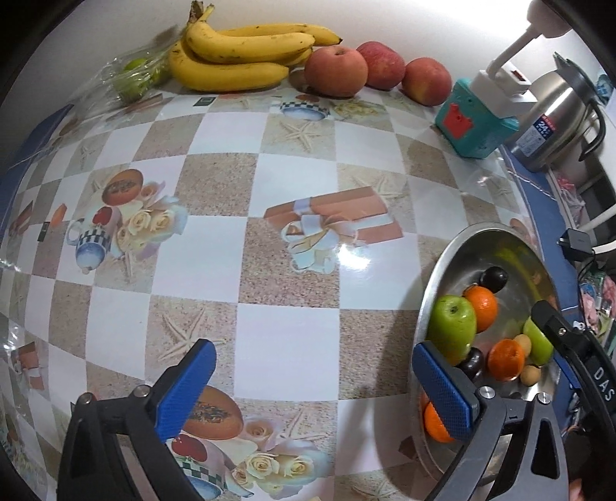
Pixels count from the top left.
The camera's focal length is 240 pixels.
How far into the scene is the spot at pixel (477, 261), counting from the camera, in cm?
About 17.7 centimetres.

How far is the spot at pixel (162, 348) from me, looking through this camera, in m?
About 0.132 metres.

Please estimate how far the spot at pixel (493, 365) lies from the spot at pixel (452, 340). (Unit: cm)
About 7.8 centimetres.

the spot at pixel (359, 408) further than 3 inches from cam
Yes.

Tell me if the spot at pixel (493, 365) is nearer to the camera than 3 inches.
No.

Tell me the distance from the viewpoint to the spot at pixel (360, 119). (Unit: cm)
About 21.5 centimetres.

